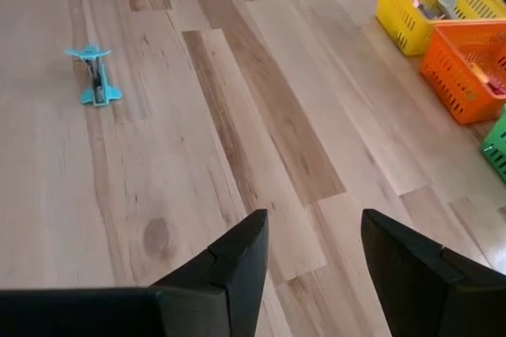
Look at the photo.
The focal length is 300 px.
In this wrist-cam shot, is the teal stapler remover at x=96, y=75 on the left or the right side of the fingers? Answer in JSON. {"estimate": "left"}
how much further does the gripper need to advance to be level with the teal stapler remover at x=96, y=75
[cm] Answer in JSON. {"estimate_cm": 17.5}
